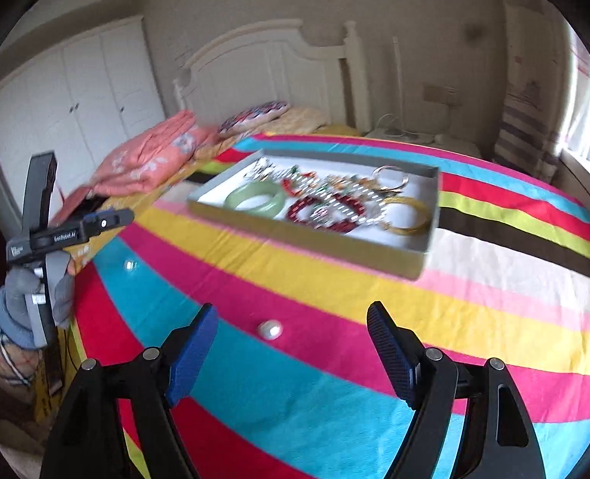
How far away does the spot at pixel (388, 194) sit from the point where this was shot, in mm? Just the number.
261

Answer this for the image: the spot at pixel (259, 142) closer to the camera than the spot at pixel (379, 436)? Yes or no?
No

Find the distance between the spot at pixel (236, 365) and the camera. (Unit: mm) Just the number.
146

is the spot at pixel (321, 95) closer than 2000 millimeters to the camera
Yes or no?
Yes

